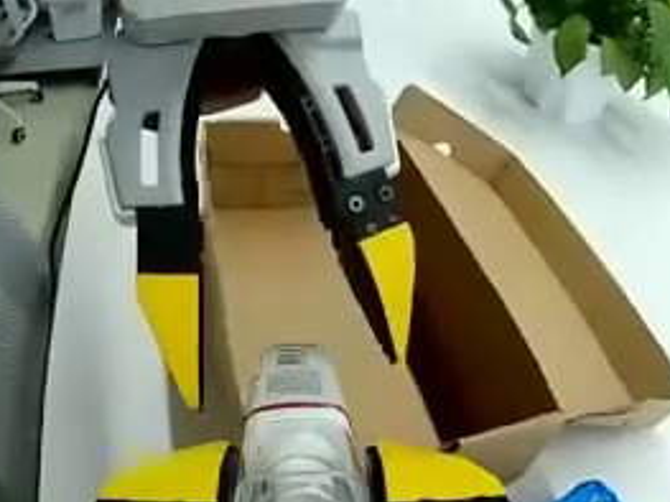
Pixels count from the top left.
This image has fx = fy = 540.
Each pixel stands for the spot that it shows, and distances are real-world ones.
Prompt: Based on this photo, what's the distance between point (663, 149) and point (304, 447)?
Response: 81.8 centimeters

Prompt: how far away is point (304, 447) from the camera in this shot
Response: 11.5 centimeters

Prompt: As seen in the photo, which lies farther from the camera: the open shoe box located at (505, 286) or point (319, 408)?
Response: The open shoe box located at (505, 286)

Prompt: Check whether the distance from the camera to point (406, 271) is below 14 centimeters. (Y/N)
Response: N

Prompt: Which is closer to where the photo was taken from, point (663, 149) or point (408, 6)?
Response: Point (663, 149)

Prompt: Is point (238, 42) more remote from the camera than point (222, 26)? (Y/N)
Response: Y

